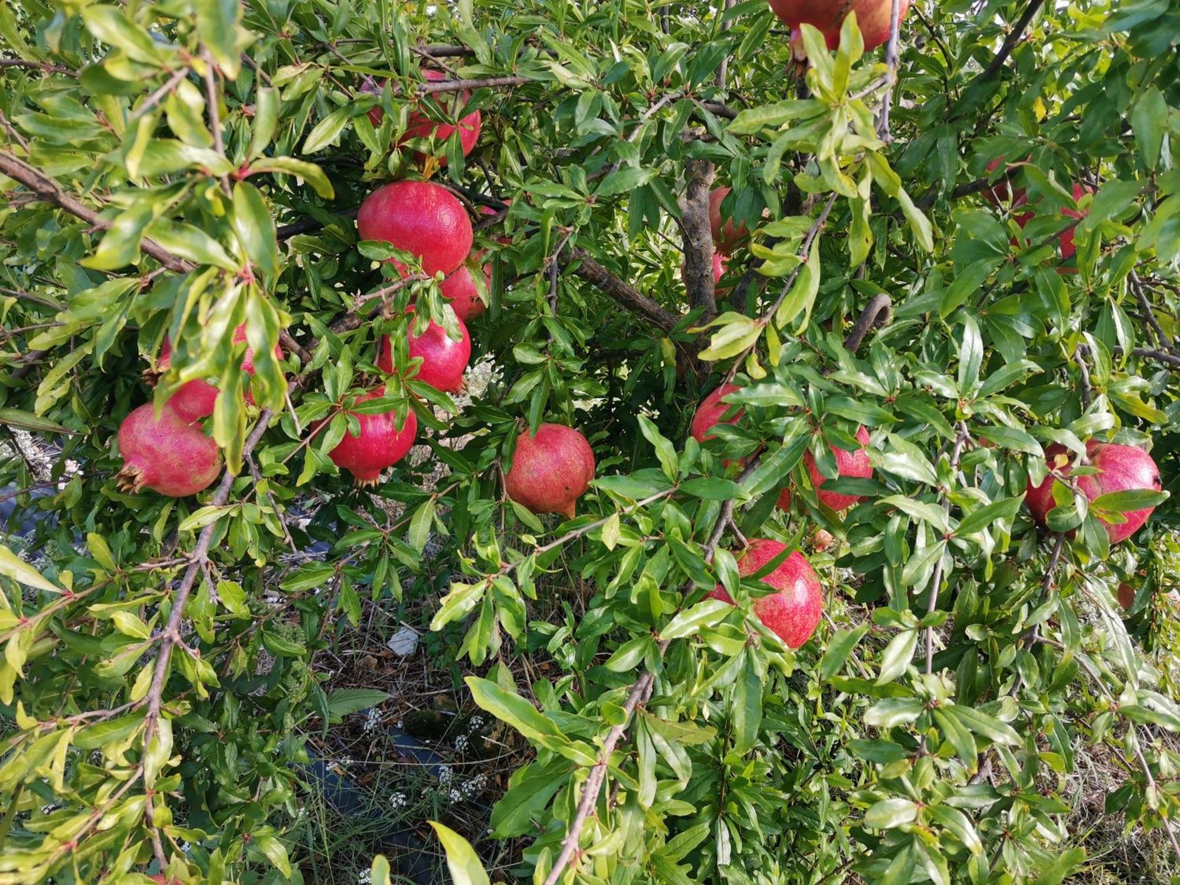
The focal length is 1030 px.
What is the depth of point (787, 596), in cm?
89.3
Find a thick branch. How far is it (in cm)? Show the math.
Location: (698, 236)
Opposite edges: (695, 159), (707, 316)
Apparent size = sqrt((707 - 695)**2 + (316 - 159)**2) = 157 px
True size ~ 20.0 cm
Depth = focal length * true size / apparent size = 1030 * 20.0 / 157 = 131.2 cm
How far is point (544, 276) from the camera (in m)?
1.014
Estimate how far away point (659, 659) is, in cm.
74.2
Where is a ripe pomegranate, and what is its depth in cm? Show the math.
Location: (1101, 482)
Opposite edges: (1029, 484), (1159, 479)
Apparent size = sqrt((1159 - 1029)**2 + (484 - 479)**2) = 130 px
True size ~ 11.3 cm
Depth = focal length * true size / apparent size = 1030 * 11.3 / 130 = 89.5 cm
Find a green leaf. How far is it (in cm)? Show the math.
Location: (255, 226)
Opposite edges: (241, 182), (270, 275)
Apparent size = sqrt((270 - 241)**2 + (275 - 182)**2) = 97 px
True size ~ 5.2 cm
Depth = focal length * true size / apparent size = 1030 * 5.2 / 97 = 55.2 cm
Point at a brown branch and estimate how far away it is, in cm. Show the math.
Location: (187, 587)
Opposite edges: (143, 743), (265, 408)
Apparent size = sqrt((265 - 143)**2 + (743 - 408)**2) = 357 px
True size ~ 26.9 cm
Depth = focal length * true size / apparent size = 1030 * 26.9 / 357 = 77.6 cm
